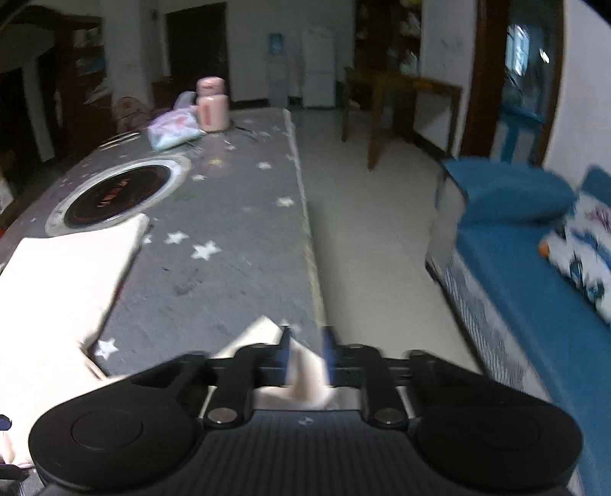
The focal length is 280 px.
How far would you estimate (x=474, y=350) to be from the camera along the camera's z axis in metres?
0.88

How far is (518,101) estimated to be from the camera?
2.02 meters

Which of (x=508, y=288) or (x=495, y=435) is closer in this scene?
(x=495, y=435)

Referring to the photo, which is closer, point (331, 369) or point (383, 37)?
point (331, 369)

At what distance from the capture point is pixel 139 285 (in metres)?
0.25

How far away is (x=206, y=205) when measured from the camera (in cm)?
36.2

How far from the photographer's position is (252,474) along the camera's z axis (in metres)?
0.04

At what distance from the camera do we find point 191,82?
3692 mm

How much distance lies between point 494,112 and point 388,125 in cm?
170.0

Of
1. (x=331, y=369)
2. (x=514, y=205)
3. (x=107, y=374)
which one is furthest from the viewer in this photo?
(x=514, y=205)

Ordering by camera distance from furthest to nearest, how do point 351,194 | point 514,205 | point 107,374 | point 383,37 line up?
1. point 383,37
2. point 351,194
3. point 514,205
4. point 107,374

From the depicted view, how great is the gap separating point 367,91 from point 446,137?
2.04m

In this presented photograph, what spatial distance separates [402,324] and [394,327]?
0.04 metres

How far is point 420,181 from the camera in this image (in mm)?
1965

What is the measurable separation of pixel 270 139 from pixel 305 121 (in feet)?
10.33

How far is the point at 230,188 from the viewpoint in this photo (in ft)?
1.31

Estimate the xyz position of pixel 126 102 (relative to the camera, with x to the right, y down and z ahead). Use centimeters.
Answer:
(-251.0, -226.7, 292.1)

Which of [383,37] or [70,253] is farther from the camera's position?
[383,37]

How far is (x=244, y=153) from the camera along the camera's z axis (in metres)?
0.51

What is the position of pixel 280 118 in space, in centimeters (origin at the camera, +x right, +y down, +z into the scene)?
(-7.4, -42.7, 75.1)

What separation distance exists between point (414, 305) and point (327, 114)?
11.350 feet

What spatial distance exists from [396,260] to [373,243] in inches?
6.35

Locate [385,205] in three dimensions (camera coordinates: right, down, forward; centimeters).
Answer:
(49.1, -36.3, 167.6)
